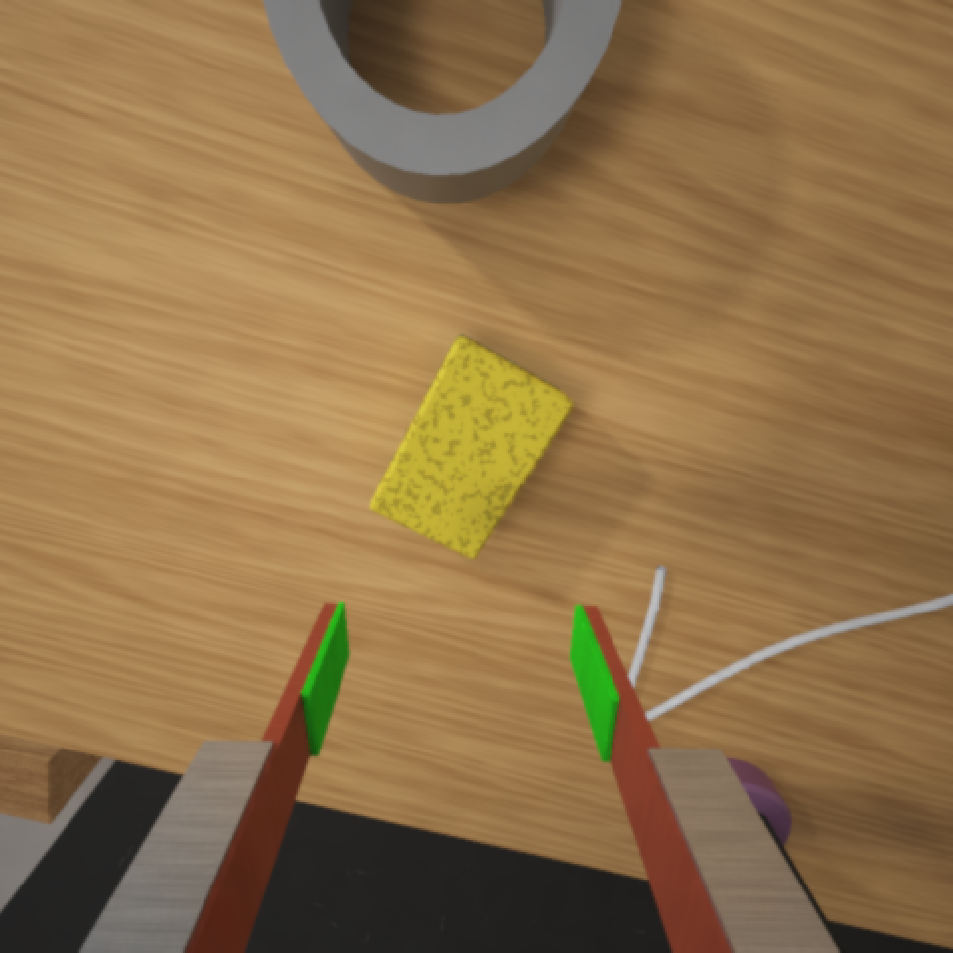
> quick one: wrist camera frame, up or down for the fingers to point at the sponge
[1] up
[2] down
[1] up
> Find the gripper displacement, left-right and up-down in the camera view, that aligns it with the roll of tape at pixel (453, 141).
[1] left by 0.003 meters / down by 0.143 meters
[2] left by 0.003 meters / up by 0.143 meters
[2] left by 0.003 meters / up by 0.143 meters
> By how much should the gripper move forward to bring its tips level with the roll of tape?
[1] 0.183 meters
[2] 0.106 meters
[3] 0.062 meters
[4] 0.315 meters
[3] 0.062 meters
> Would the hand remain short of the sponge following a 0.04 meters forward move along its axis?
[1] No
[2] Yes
[2] Yes
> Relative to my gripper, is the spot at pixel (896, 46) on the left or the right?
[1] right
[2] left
[1] right
